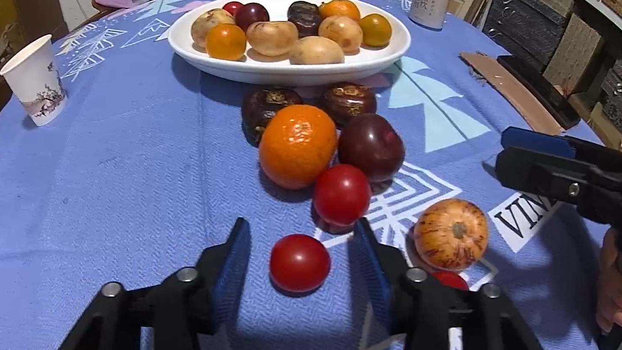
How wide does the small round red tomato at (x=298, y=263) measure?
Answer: It measures about 1.0 inches.
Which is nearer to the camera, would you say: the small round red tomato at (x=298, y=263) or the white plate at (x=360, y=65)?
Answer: That's the small round red tomato.
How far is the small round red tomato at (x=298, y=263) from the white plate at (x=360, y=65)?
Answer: Approximately 5.5 inches.
